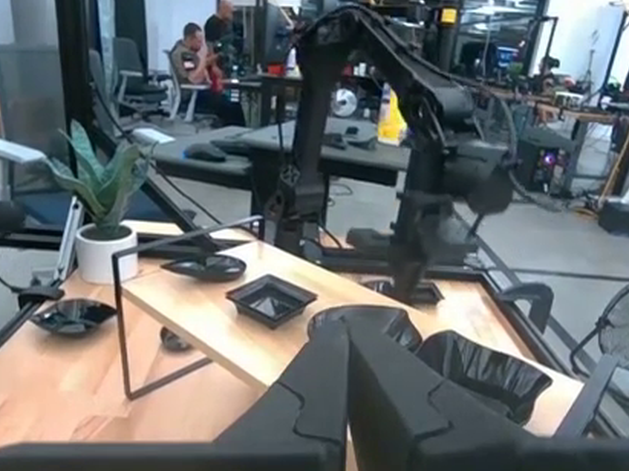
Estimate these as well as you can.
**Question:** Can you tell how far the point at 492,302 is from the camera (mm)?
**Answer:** about 857 millimeters

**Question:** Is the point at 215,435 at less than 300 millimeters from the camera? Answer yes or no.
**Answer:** no

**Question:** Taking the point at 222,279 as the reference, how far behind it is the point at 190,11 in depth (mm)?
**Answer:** about 4642 millimeters

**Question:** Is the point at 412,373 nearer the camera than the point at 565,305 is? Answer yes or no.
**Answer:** yes

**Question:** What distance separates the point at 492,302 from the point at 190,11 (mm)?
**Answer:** about 5175 millimeters

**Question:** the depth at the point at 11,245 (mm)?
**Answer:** about 881 millimeters

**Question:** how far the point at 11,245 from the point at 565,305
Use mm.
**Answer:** about 2702 millimeters

